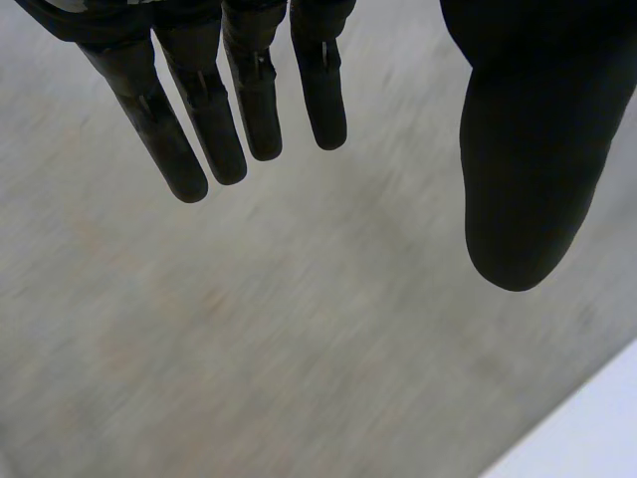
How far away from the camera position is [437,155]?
63.8 cm

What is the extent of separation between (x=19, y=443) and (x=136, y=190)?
357mm

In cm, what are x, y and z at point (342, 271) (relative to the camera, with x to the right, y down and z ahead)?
(3.5, 4.3, 58.1)

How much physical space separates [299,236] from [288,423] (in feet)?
0.86

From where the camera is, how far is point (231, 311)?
551mm

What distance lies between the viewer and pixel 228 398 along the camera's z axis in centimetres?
52.7

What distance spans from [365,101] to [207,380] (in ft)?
1.62

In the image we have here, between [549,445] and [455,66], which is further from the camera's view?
[455,66]

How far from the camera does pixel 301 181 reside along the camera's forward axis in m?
0.60

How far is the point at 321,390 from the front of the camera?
543 mm

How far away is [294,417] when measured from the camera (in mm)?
532

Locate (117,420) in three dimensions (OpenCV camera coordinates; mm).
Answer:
(-264, 234, 507)

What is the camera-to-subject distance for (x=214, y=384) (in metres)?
0.53

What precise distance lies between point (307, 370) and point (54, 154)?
481mm

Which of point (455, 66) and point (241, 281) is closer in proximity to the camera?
point (241, 281)

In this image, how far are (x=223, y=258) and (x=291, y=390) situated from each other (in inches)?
8.22

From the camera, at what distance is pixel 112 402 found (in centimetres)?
51.0

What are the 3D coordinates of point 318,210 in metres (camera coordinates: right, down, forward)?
(-0.001, -0.048, 0.595)

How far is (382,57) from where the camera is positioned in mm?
663

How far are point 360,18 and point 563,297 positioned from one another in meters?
0.57

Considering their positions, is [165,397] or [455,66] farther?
[455,66]
